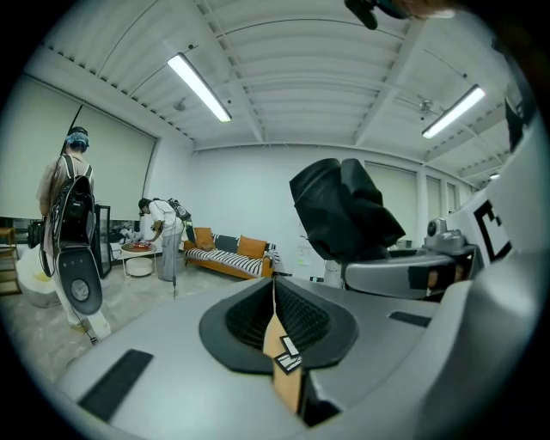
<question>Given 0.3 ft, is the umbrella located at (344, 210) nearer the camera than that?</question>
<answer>no</answer>
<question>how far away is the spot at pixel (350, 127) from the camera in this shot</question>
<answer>6.2 ft</answer>
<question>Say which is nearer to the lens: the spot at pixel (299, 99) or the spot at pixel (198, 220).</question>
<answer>the spot at pixel (299, 99)</answer>
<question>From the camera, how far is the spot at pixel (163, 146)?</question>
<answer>6.7 ft</answer>
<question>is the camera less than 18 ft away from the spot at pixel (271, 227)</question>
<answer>yes</answer>
